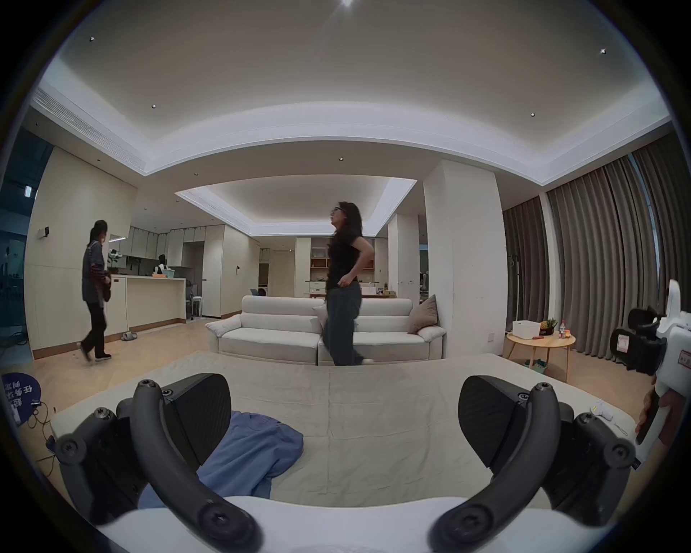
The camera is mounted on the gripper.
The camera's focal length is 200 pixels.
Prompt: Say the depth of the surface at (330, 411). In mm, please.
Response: Estimated at 633 millimetres.

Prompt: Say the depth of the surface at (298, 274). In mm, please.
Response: Estimated at 6063 millimetres.

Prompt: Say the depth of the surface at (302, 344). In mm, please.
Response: Estimated at 2008 millimetres.

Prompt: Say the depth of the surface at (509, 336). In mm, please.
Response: Estimated at 1589 millimetres.

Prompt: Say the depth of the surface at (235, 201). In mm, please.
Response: Estimated at 3898 millimetres.

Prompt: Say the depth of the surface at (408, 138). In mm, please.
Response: Estimated at 1805 millimetres.

